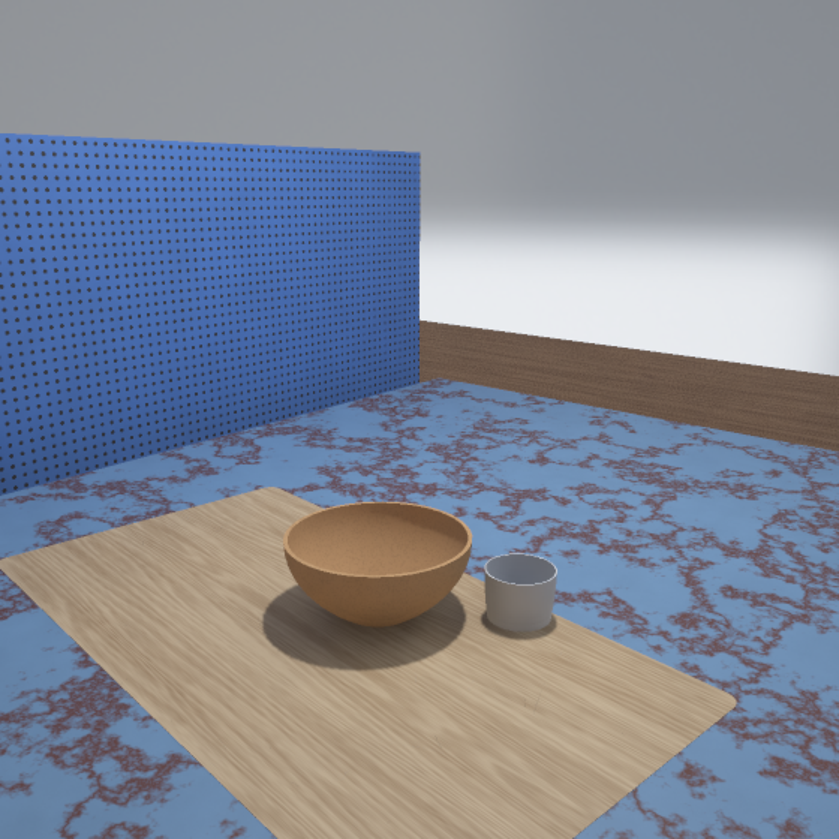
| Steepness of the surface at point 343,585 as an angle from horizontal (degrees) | 82 degrees |
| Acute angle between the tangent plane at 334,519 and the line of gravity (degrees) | 9 degrees |
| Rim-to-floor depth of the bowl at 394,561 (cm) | 5.4 centimeters |
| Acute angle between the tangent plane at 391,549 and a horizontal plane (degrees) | 52 degrees |
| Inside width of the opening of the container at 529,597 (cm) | 5.1 centimeters |
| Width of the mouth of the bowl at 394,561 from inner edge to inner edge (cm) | 13.3 centimeters |
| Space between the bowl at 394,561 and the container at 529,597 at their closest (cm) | 1.3 centimeters |
